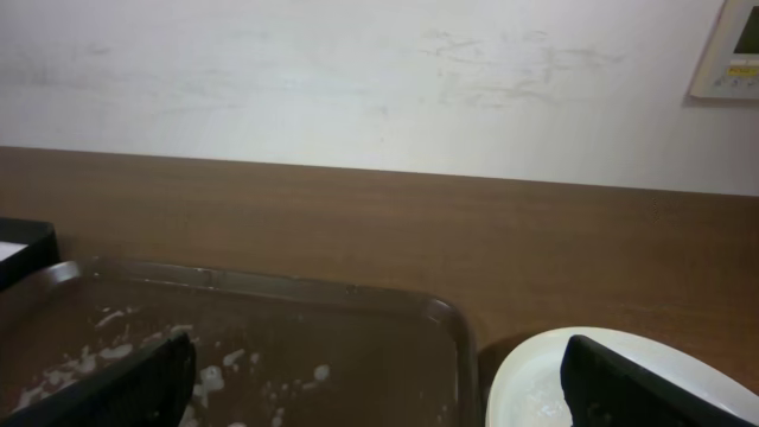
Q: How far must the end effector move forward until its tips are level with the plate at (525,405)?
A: The plate at (525,405) is 4.4in ahead.
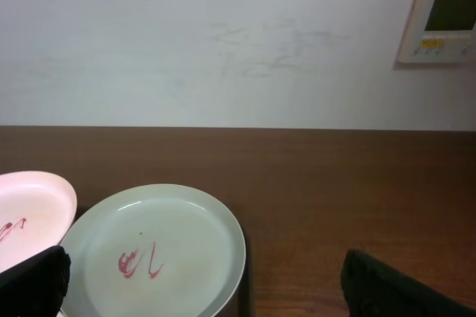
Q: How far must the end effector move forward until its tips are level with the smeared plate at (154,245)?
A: The smeared plate at (154,245) is 7.0in ahead.
